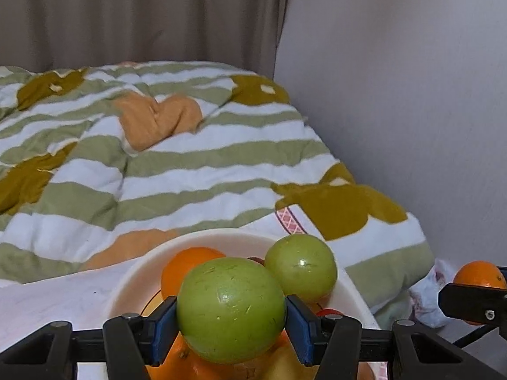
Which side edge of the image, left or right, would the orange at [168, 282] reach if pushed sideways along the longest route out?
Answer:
right
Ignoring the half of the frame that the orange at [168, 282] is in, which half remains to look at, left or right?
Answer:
right
